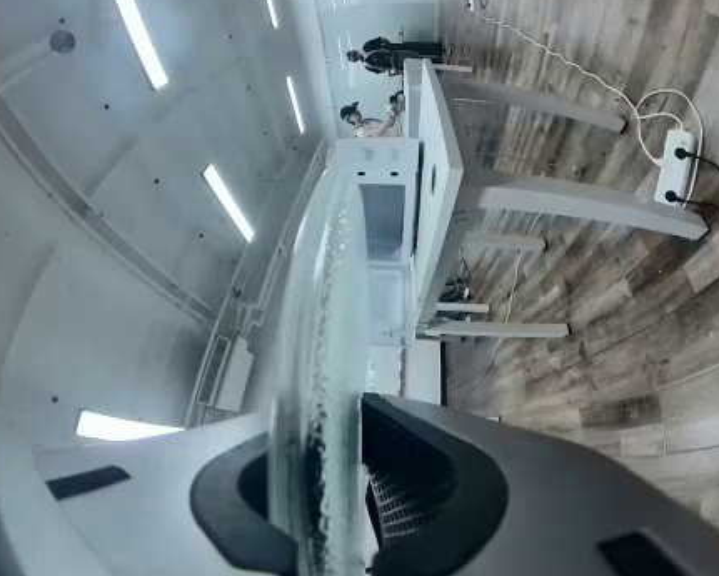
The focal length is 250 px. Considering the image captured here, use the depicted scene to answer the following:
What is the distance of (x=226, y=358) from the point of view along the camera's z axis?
3071mm

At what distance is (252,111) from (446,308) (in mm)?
4632

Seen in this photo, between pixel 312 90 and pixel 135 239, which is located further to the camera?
pixel 312 90

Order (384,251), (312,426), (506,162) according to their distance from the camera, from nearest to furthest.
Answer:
(312,426), (384,251), (506,162)

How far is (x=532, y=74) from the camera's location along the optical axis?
0.98 m

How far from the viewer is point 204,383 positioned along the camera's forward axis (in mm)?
2827

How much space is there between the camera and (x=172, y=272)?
280.0 centimetres

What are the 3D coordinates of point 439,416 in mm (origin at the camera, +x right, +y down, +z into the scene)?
(29, 47, 85)

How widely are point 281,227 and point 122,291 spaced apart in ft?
9.23

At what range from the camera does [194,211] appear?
9.895 ft

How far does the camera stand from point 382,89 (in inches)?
161.72

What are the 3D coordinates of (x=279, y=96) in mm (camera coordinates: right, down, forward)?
(-1639, -3928, 4226)

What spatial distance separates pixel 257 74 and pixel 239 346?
484.7cm

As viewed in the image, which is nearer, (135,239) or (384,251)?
(384,251)

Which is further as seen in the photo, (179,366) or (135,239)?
(179,366)

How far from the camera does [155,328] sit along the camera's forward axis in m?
2.39

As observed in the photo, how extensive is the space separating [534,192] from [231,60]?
494.8cm

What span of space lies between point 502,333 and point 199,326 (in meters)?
3.50

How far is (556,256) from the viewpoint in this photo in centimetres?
102.7

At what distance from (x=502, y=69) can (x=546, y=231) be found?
1.31m

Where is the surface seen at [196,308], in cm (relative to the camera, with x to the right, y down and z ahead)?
(-220.3, 28.7, 303.2)

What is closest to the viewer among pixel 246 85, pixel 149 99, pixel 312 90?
pixel 149 99

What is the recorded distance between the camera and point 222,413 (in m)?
3.21
